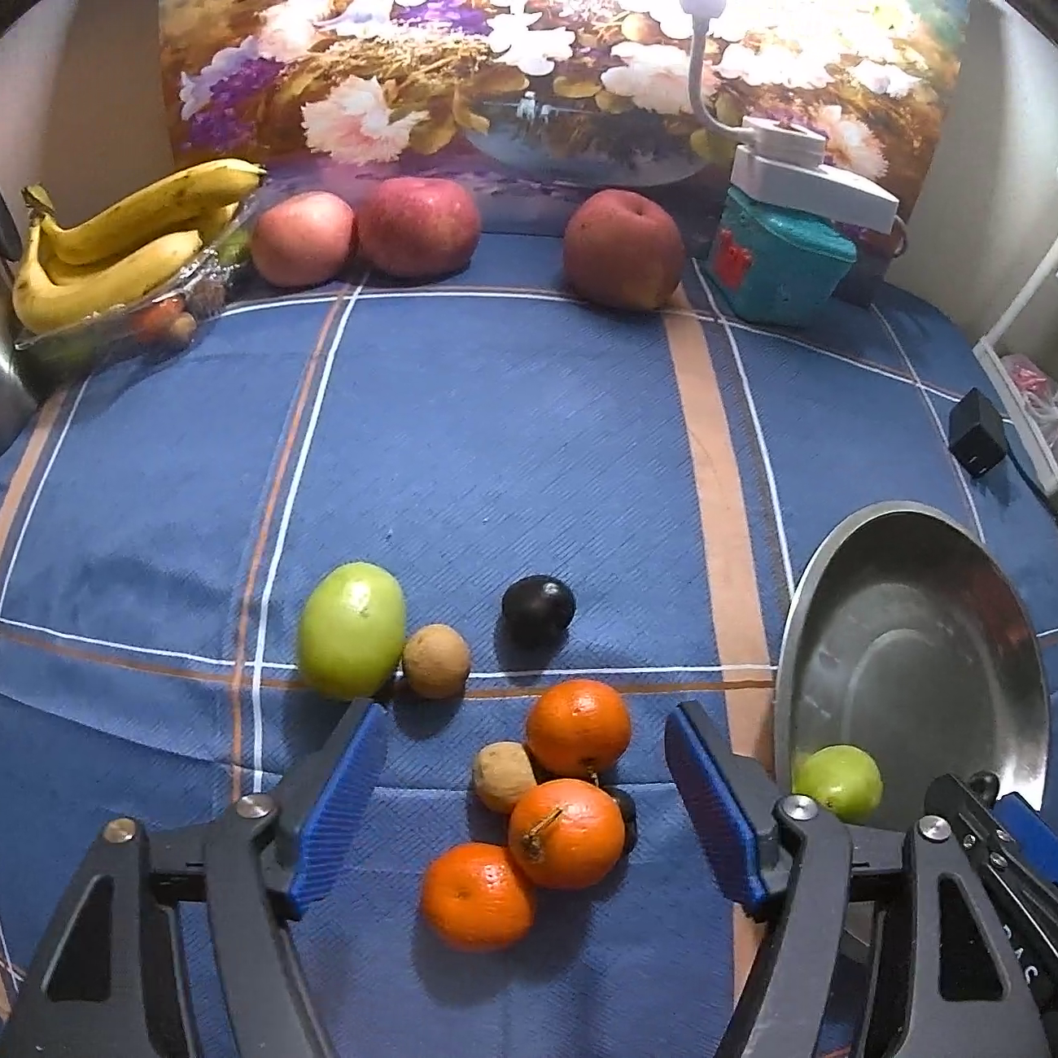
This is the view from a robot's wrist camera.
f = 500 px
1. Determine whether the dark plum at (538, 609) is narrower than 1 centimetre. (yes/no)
no
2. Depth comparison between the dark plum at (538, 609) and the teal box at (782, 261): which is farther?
The teal box.
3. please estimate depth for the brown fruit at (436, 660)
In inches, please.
Maybe 6.7 inches.
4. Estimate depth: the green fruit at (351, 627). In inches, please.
Somewhere near 6.2 inches.
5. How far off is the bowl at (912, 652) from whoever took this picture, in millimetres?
206 millimetres, roughly.
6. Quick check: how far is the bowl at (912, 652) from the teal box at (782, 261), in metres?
I get 0.245 metres.
